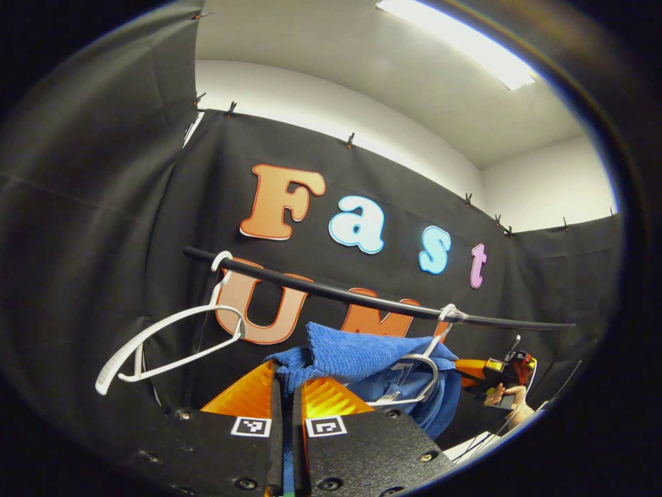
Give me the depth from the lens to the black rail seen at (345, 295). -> 27.1 cm.
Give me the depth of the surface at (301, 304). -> 68.2 cm.
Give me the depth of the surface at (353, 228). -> 80.0 cm.
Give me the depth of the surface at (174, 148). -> 58.8 cm.
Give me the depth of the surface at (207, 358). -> 60.9 cm.
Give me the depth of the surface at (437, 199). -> 100.9 cm.
